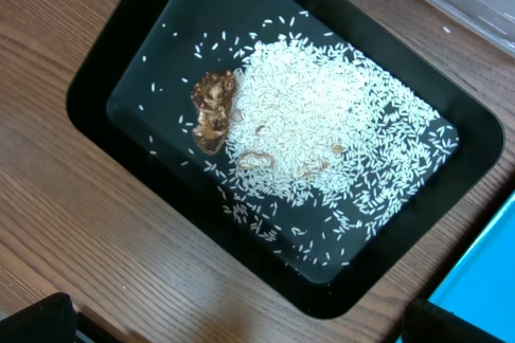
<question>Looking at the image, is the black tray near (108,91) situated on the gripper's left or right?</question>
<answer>Left.</answer>
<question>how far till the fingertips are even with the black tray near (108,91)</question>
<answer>About 0.227 m.</answer>
